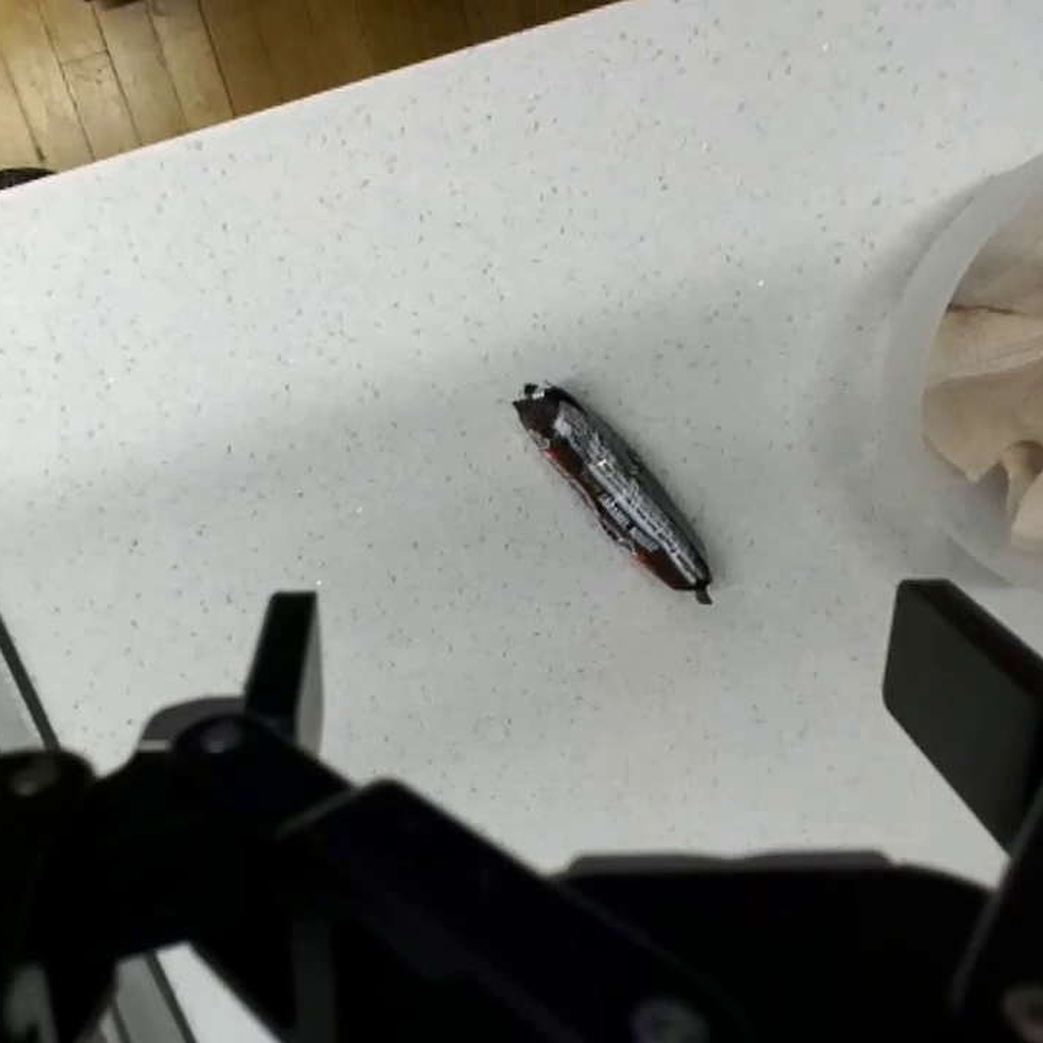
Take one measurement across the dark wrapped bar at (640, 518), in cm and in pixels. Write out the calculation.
Physical size ≈ 13.5 cm
Edges: (534, 384), (707, 602)
Apparent size = √((707 − 534)² + (602 − 384)²) = 278 px
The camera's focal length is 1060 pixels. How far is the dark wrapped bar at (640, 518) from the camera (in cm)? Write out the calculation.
Depth = focal length × physical size / apparent size = 1060 × 13.5 / 278 = 51.5 cm
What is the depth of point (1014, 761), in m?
0.128
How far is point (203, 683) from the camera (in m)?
0.533
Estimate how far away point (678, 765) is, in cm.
56.9
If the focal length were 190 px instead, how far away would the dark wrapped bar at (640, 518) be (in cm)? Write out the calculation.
Depth = focal length × physical size / apparent size = 190 × 13.5 / 278 = 9.2 cm
